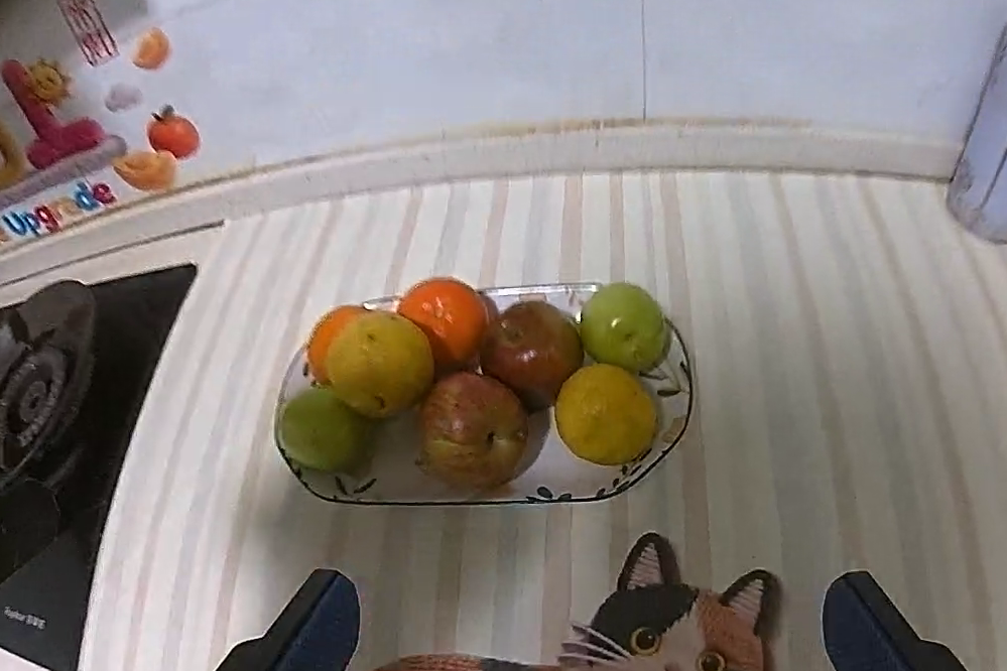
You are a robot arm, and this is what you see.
Let's figure out how wide the dark red apple near 472,418 is.
A. 60 mm
B. 15 mm
C. 30 mm
A.
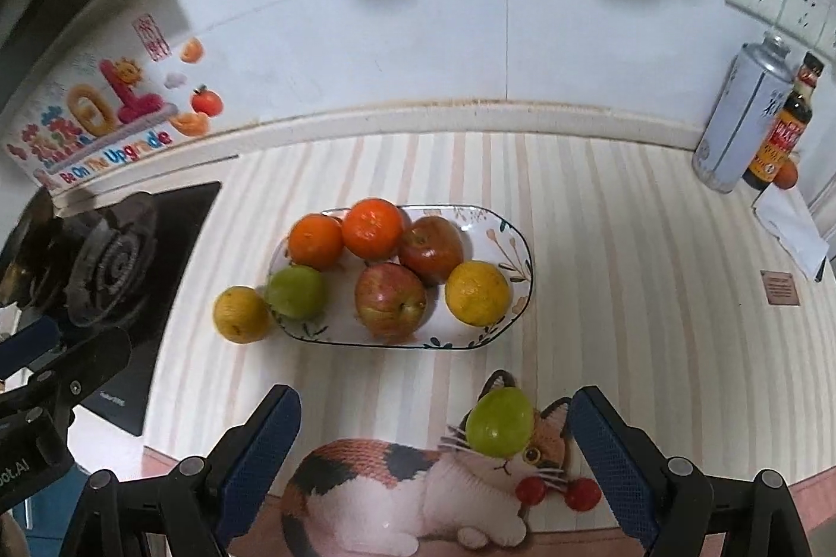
Let's figure out how wide the bumpy yellow lemon near 477,288 is.
A. 120 mm
B. 57 mm
B.
